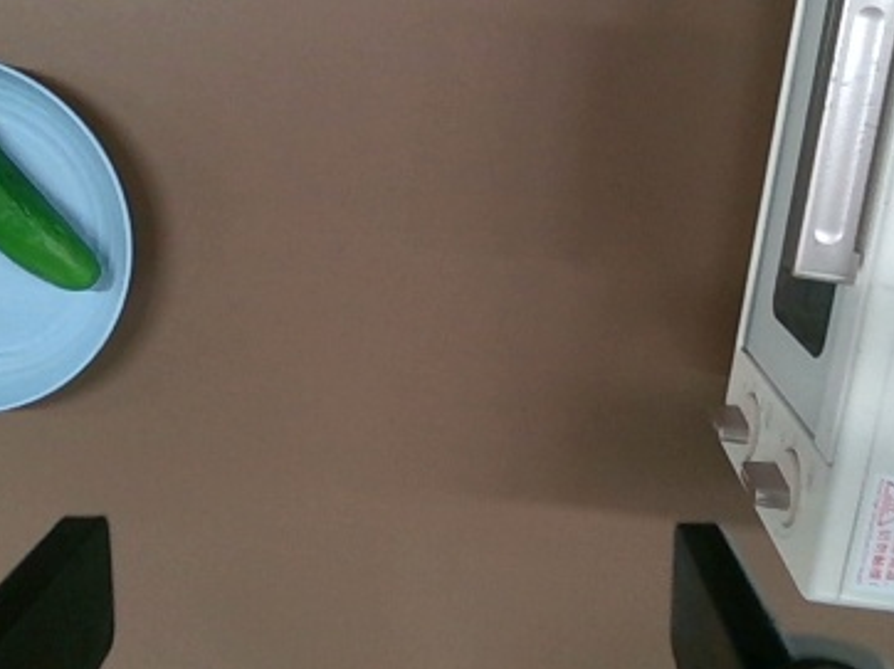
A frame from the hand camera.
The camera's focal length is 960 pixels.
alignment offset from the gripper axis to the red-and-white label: 18.8 centimetres to the right and 12.3 centimetres down
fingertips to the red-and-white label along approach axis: 23.9 centimetres
